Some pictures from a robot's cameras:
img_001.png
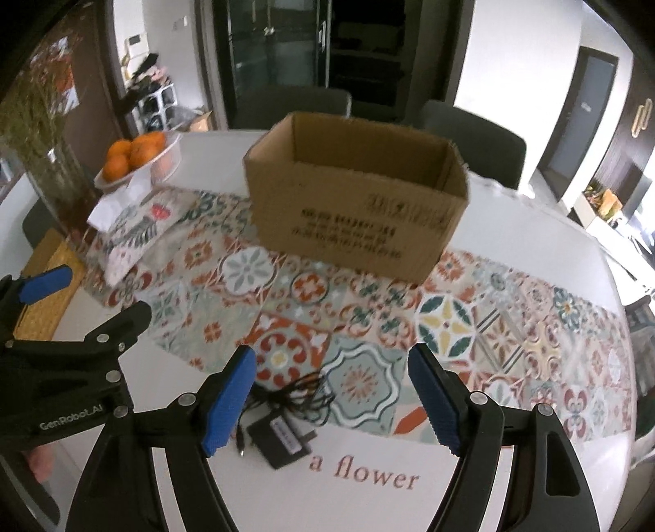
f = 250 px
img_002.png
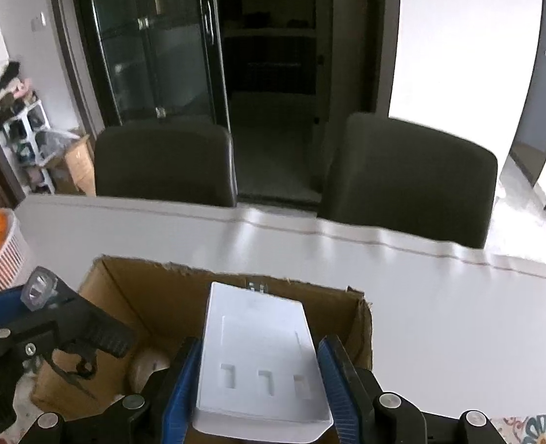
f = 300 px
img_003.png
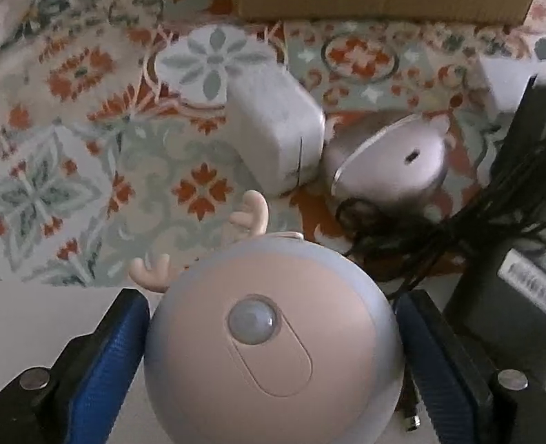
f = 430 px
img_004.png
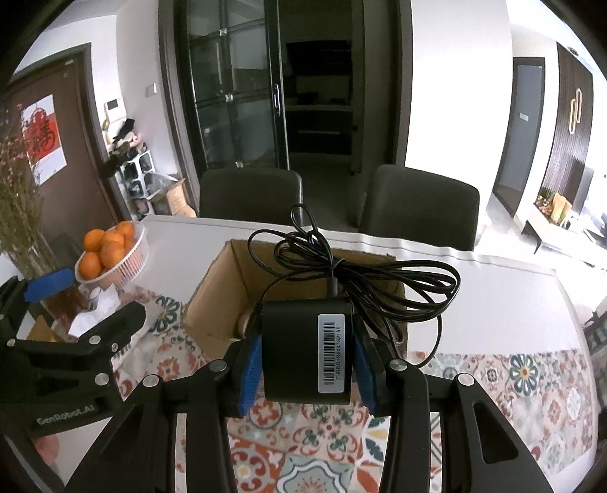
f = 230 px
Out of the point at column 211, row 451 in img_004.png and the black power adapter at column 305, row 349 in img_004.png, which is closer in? That would be the point at column 211, row 451 in img_004.png.
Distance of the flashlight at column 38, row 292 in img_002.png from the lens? Approximately 0.107 meters.
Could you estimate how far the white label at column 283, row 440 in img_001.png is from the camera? Somewhere near 0.196 meters.
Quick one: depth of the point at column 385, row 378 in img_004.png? Roughly 0.071 meters from the viewpoint.
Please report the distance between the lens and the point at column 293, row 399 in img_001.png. I'd estimate 0.244 meters.
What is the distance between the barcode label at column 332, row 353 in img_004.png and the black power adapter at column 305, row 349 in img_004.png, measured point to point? Roughly 0.012 meters.
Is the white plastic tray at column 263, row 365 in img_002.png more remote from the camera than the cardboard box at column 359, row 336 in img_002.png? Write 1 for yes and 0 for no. 0
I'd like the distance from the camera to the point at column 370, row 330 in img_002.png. I'd say 0.189 meters.
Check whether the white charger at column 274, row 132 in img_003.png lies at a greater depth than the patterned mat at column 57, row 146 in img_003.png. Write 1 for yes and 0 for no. 0
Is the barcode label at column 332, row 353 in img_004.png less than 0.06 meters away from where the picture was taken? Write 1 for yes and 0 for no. 0
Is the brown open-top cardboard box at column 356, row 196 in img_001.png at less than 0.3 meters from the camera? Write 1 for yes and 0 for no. 1
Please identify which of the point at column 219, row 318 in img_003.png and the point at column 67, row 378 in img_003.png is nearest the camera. That would be the point at column 67, row 378 in img_003.png.
